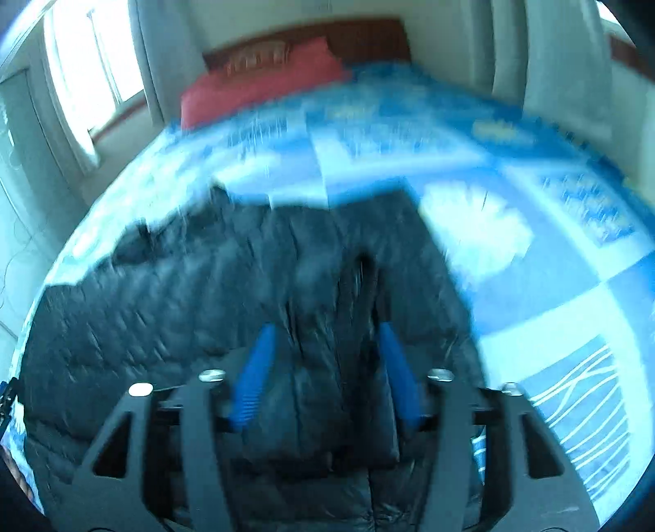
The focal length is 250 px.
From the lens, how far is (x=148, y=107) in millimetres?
999

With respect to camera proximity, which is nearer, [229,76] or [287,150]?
[287,150]

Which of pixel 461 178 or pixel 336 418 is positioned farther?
pixel 461 178

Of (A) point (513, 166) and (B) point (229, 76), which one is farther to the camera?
(B) point (229, 76)

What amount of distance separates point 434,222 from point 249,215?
190 mm

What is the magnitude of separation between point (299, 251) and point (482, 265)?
158 mm

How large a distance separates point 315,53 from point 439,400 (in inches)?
52.61

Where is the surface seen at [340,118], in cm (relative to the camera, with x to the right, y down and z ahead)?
(2.7, -32.3, 48.8)

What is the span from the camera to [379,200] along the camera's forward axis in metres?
0.240

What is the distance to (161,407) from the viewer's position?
0.186ft

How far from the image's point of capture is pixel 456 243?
0.205m

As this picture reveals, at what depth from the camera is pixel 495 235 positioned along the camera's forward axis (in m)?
0.202

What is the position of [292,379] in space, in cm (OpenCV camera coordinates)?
(-2.2, 7.0, 14.3)

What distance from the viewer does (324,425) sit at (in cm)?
12.1

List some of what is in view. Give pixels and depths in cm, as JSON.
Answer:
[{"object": "jacket", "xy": [196, 311], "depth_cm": 19.0}]

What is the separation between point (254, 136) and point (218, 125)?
397mm

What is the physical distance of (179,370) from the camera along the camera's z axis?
6.21 inches

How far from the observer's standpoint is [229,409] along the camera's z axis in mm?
63
